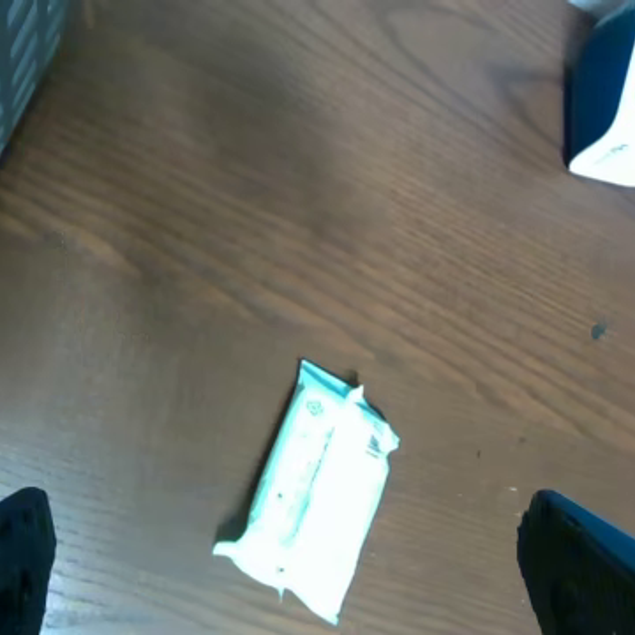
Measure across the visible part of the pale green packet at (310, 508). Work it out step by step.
Actual span ≈ 12.1 cm
Opposite edges: (274, 586), (362, 399)
Apparent span = sqrt((362 - 274)^2 + (586 - 399)^2) = 207 px
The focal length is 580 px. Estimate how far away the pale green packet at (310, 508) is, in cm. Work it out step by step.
Depth = focal length * actual span / apparent span = 580 * 12.1 / 207 = 33.9 cm
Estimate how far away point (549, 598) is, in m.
0.087
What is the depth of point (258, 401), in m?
0.354
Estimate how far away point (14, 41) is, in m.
0.213
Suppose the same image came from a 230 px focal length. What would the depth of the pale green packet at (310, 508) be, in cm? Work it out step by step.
Depth = focal length * actual span / apparent span = 230 * 12.1 / 207 = 13.4 cm
